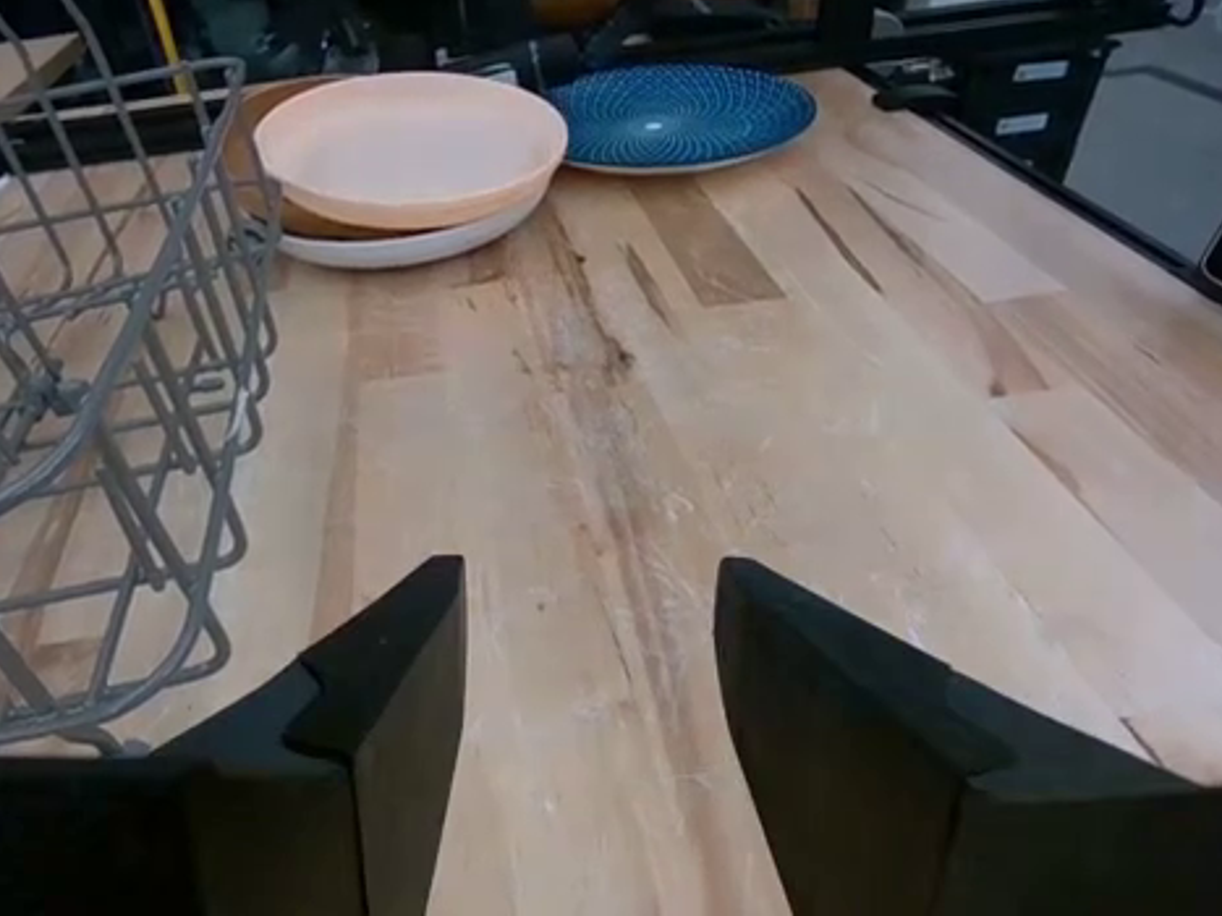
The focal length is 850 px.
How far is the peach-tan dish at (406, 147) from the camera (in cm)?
51.3
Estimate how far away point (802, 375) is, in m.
0.375
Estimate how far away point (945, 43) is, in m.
0.650
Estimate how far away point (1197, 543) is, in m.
0.285
